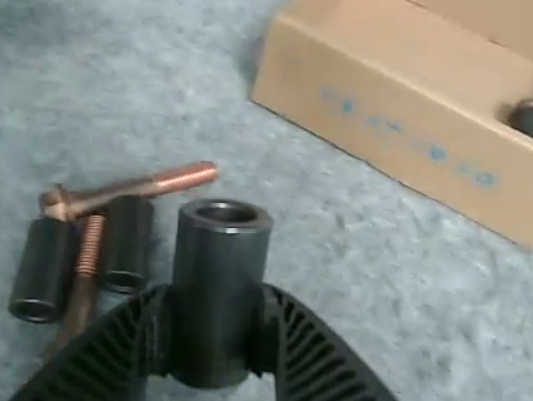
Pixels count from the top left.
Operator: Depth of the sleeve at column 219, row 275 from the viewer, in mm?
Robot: 110 mm
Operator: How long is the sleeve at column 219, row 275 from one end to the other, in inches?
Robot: 1.6 in
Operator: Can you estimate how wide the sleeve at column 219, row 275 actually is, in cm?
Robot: 1.7 cm
